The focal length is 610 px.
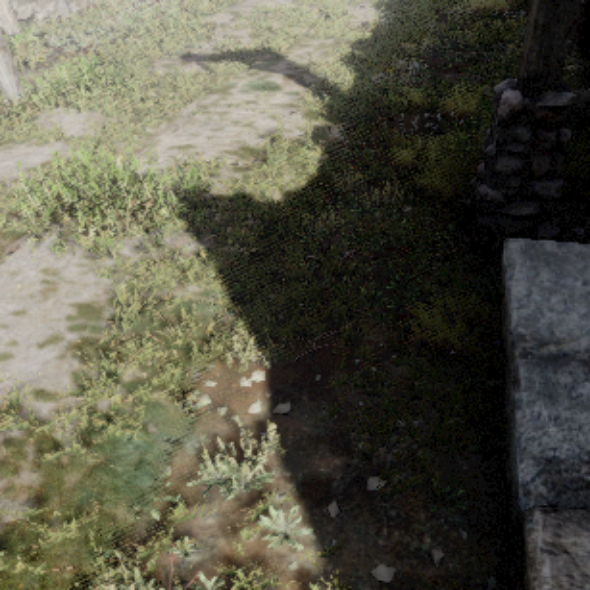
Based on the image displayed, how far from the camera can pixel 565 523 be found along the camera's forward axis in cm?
240

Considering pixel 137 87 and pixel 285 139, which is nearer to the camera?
pixel 285 139

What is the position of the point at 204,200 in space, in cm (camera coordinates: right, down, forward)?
(-83, -81, 616)

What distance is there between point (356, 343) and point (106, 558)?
7.71ft

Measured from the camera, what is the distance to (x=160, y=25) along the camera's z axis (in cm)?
1233

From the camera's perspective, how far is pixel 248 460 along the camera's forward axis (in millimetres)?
3678

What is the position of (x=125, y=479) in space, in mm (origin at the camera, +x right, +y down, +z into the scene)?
(-1006, 1117, 3574)

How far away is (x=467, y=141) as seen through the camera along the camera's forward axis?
22.3 feet

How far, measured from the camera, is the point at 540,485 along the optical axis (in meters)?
2.58

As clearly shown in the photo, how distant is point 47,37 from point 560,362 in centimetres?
1207

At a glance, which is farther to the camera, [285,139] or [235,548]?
[285,139]

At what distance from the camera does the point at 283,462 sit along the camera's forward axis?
3.75m

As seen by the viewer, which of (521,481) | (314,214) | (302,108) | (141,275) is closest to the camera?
(521,481)

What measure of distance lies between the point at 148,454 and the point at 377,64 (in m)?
8.18

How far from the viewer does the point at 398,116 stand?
8654 millimetres

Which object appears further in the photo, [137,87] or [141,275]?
[137,87]

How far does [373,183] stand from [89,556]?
16.2 feet

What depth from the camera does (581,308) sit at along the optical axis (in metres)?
3.71

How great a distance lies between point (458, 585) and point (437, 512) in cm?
47

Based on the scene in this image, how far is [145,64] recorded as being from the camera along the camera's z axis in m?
10.4

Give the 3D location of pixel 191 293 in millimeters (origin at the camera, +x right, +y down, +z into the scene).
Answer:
(-823, 34, 5100)

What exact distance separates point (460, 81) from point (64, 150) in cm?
567

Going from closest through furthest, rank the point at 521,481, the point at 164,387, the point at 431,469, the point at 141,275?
the point at 521,481
the point at 431,469
the point at 164,387
the point at 141,275
